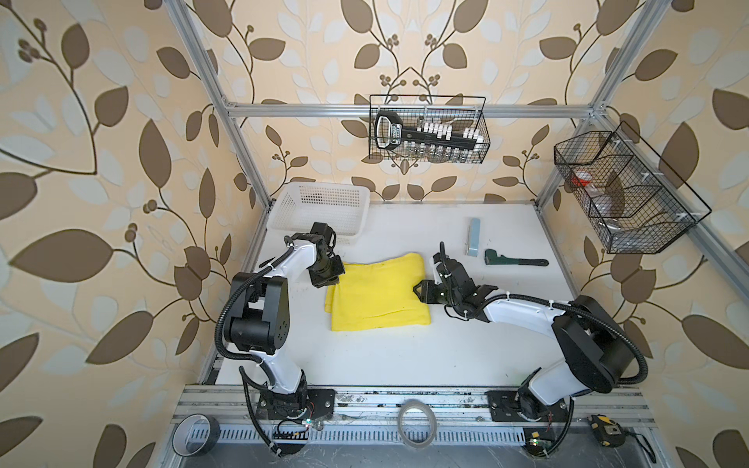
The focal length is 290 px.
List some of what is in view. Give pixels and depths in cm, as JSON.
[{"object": "red white cup", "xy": [583, 178], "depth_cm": 82.2}, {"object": "side black wire basket", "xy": [618, 184], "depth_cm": 81.3}, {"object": "green pipe wrench", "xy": [492, 257], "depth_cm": 104.5}]
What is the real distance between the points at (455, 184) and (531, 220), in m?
0.342
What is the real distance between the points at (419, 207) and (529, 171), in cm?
45.4
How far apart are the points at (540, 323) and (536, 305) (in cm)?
3.3
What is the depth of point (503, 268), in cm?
104.8
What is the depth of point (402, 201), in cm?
126.9
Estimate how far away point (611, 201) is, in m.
0.801
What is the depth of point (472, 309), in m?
0.660
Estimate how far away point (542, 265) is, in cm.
102.6
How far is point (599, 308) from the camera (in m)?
0.482
